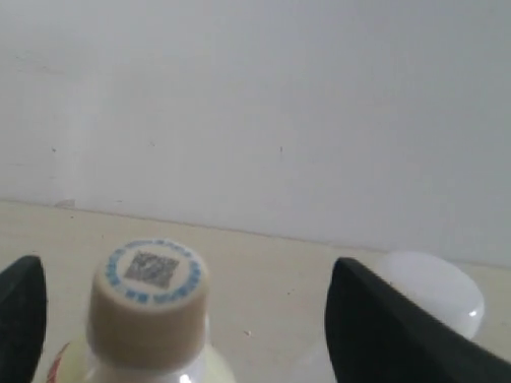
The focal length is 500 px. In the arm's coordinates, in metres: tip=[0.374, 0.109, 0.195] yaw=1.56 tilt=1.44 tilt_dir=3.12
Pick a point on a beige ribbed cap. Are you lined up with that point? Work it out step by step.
Beige ribbed cap: pixel (149, 302)
Spot straight below the gripper: (191, 293)
Gap right in the image ≈ -0.009 m
Gap up in the image ≈ -0.003 m
Image right, in the arm's axes = (cos(yaw), sin(yaw)) = (cos(1.56), sin(1.56)) = (0.011, 1.000)
Image up, in the arm's axes = (-sin(yaw), cos(yaw)) = (-1.000, 0.011)
Move = gap right * image right + gap up * image up = -0.009 * (0.011, 1.000) + (-0.003) * (-1.000, 0.011) = (0.003, -0.009) m
Goal = tip + move = (0.374, 0.109) + (0.003, -0.009) = (0.377, 0.100) m
Length of the move = sqrt(0.003^2 + (-0.009)^2) = 0.009 m
Lined up (within 0.02 m)? 0.009 < 0.02, so yes
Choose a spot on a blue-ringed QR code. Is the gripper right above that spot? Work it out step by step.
Blue-ringed QR code: pixel (149, 268)
Spot straight below the gripper: (191, 293)
Gap right in the image ≈ -0.010 m
Gap up in the image ≈ 0.008 m
Image right, in the arm's axes = (cos(yaw), sin(yaw)) = (cos(1.56), sin(1.56)) = (0.011, 1.000)
Image up, in the arm's axes = (-sin(yaw), cos(yaw)) = (-1.000, 0.011)
Move = gap right * image right + gap up * image up = -0.010 * (0.011, 1.000) + 0.008 * (-1.000, 0.011) = (-0.008, -0.010) m
Goal = tip + move = (0.374, 0.109) + (-0.008, -0.010) = (0.366, 0.099) m
Length of the move = sqrt((-0.008)^2 + (-0.010)^2) = 0.013 m
Lined up (within 0.02 m)? 0.013 < 0.02, so yes
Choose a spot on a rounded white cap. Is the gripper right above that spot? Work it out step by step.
Rounded white cap: pixel (434, 291)
Spot straight below the gripper: (191, 293)
Gap right in the image ≈ 0.074 m
Gap up in the image ≈ 0.022 m
Image right, in the arm's axes = (cos(yaw), sin(yaw)) = (cos(1.56), sin(1.56)) = (0.011, 1.000)
Image up, in the arm's axes = (-sin(yaw), cos(yaw)) = (-1.000, 0.011)
Move = gap right * image right + gap up * image up = 0.074 * (0.011, 1.000) + 0.022 * (-1.000, 0.011) = (-0.021, 0.074) m
Goal = tip + move = (0.374, 0.109) + (-0.021, 0.074) = (0.353, 0.183) m
Length of the move = sqrt((-0.021)^2 + 0.074^2) = 0.077 m
Lined up (within 0.02 m)? 0.077 >= 0.02, so no
